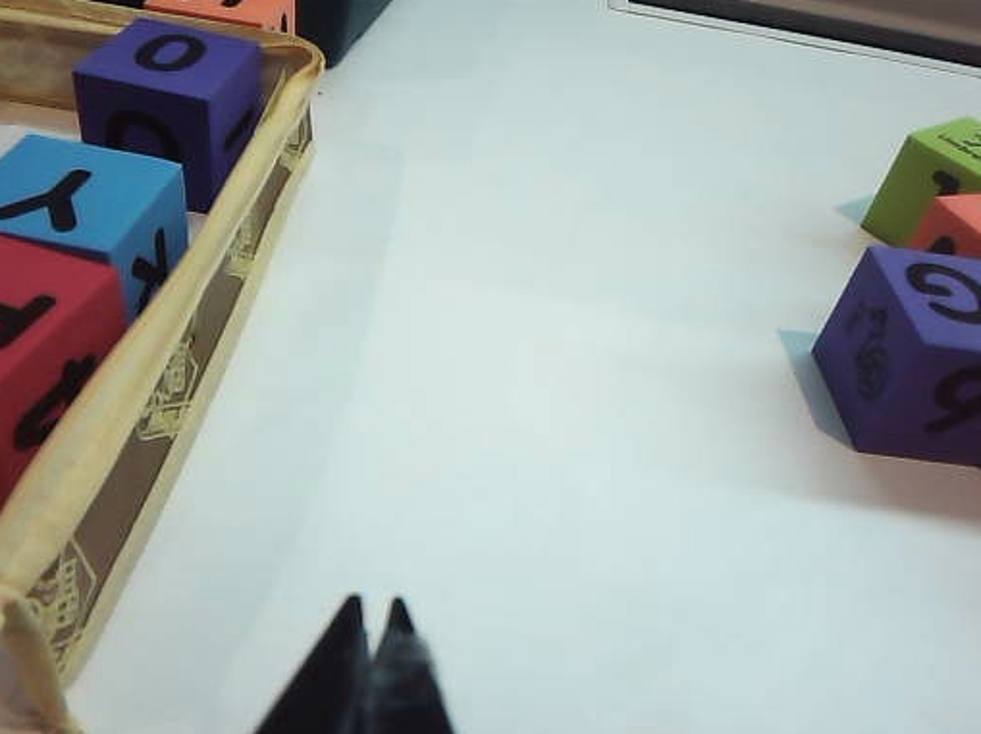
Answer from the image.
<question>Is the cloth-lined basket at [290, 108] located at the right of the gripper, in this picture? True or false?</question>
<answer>false</answer>
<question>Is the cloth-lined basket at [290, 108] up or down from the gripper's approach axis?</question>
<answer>down</answer>
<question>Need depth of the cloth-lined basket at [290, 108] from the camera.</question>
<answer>0.326 m</answer>
